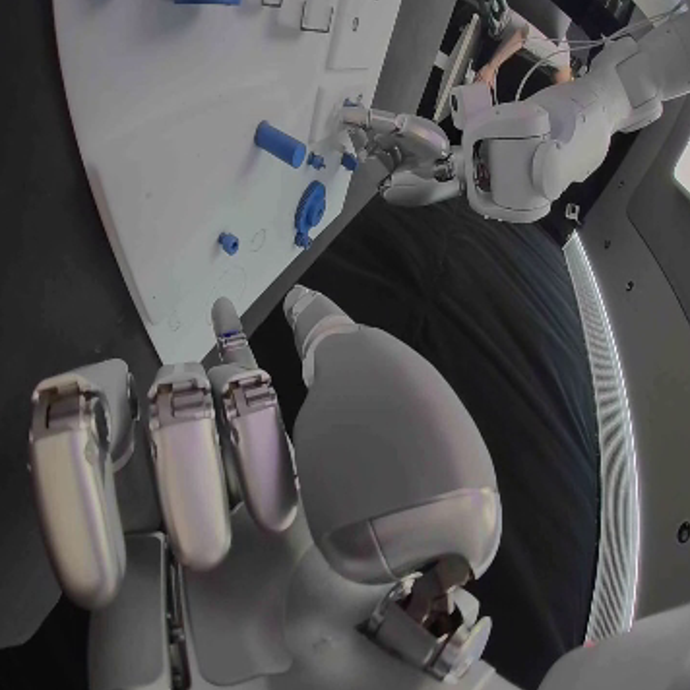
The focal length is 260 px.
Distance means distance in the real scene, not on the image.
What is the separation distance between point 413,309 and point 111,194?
0.954 metres

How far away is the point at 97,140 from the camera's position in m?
0.068

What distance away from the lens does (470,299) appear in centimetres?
116.2

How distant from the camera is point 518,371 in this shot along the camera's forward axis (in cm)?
108.9

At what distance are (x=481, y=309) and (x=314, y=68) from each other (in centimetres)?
120.3

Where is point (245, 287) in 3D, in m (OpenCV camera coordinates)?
(-0.115, -0.053, 0.285)

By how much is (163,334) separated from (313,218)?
0.219 meters

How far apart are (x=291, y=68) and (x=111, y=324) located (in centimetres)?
21.0

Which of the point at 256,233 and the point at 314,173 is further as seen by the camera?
the point at 314,173

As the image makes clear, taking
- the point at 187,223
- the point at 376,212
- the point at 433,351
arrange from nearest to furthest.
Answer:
the point at 187,223 < the point at 433,351 < the point at 376,212

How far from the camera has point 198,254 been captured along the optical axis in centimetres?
16.9

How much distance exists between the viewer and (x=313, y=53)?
0.553ft

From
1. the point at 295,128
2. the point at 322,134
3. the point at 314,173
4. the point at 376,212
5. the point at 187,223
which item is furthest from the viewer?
the point at 376,212

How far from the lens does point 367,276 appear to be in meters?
0.929

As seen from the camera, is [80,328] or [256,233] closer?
[80,328]

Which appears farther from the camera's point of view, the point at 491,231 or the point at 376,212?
the point at 491,231

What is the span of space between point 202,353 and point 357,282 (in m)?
0.686

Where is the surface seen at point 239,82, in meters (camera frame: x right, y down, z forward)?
(-0.063, -0.135, 0.124)

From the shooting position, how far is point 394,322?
89.1cm

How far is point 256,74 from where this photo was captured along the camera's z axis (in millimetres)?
133

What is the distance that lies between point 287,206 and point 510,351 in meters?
1.219

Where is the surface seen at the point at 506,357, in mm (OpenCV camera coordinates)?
(750, 49, 1095)

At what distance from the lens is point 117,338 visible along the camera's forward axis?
14.7 centimetres
